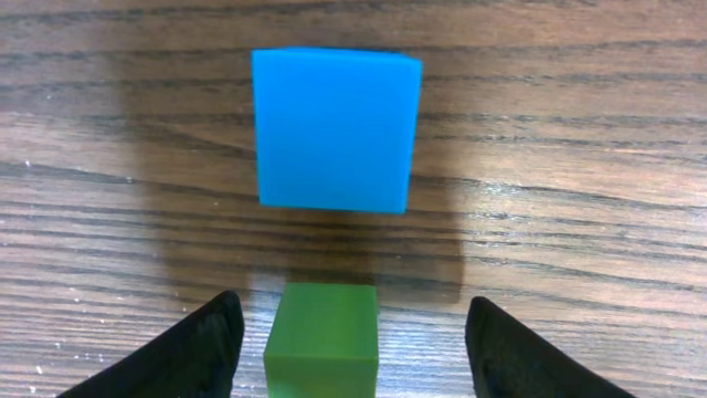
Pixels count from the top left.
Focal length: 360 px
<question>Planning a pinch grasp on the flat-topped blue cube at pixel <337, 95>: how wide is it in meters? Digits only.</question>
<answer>0.026</answer>
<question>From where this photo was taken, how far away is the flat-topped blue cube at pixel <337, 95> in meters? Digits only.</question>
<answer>0.058</answer>
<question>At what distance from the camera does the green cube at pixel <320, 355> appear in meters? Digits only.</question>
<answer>0.079</answer>
